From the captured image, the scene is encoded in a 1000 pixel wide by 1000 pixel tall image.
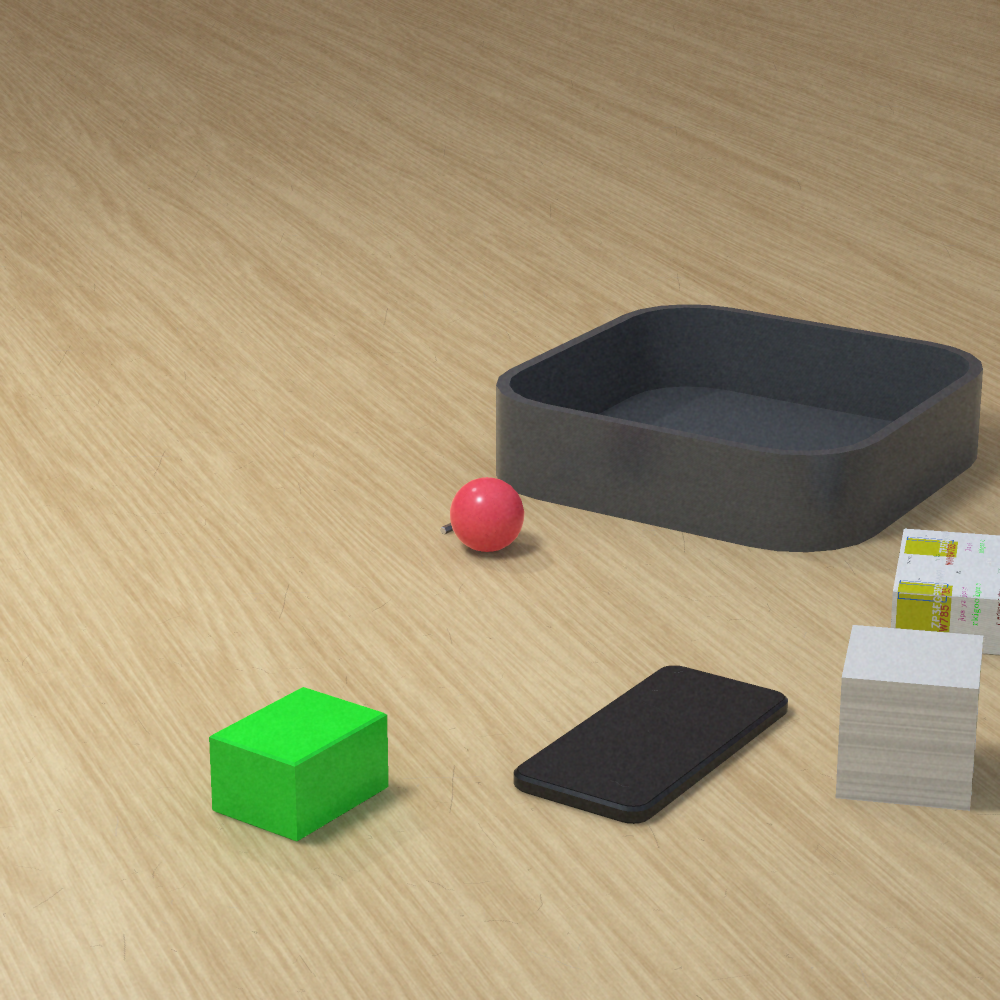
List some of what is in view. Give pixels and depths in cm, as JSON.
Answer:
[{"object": "block", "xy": [909, 717], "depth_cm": 108.9}, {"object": "bin", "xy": [746, 403], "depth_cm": 160.3}]

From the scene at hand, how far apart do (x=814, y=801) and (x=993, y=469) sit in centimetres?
44.5

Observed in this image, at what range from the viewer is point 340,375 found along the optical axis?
1666 millimetres

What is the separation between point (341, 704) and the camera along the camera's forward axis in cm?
111.2

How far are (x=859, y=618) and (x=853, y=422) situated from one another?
0.975ft

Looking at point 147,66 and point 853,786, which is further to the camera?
point 147,66

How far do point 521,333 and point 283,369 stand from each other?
175 millimetres

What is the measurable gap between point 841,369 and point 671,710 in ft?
1.512

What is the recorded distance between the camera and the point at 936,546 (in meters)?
1.303

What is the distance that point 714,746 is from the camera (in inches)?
44.81

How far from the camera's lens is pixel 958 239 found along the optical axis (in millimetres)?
1985

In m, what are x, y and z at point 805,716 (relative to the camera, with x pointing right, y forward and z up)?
(0.141, 1.186, -0.100)

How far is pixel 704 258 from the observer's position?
1.934 metres

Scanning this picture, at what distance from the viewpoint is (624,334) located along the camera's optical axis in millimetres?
1592

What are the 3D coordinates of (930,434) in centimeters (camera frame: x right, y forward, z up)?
(24.1, 143.9, 3.7)

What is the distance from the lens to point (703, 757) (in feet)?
3.701

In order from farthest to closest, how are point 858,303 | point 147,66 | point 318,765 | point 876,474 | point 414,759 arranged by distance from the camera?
point 147,66 → point 858,303 → point 876,474 → point 414,759 → point 318,765

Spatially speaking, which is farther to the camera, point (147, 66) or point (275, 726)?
point (147, 66)
